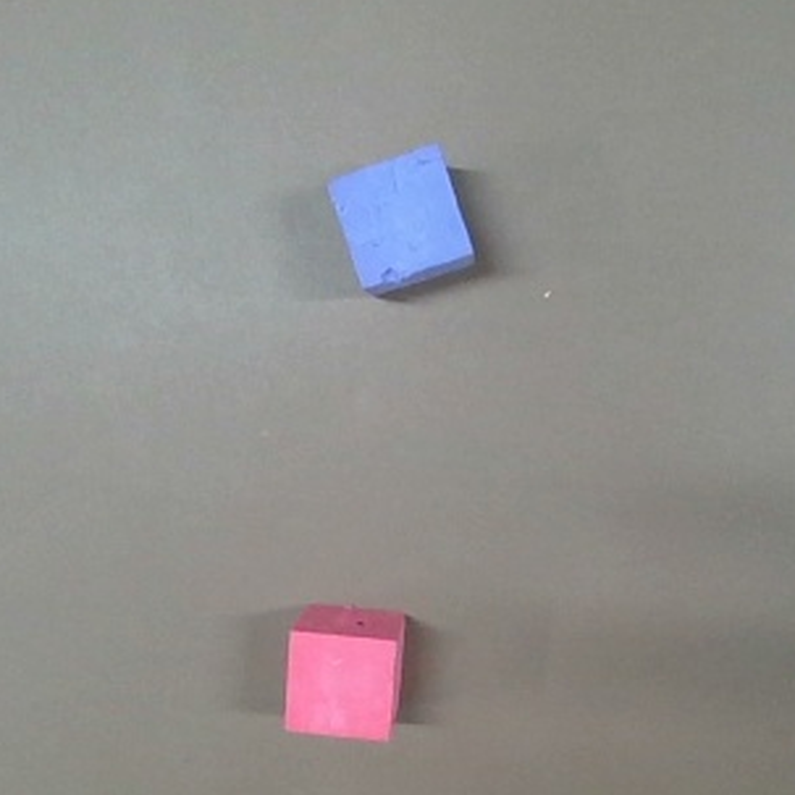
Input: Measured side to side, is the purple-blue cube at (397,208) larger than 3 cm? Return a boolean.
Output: True
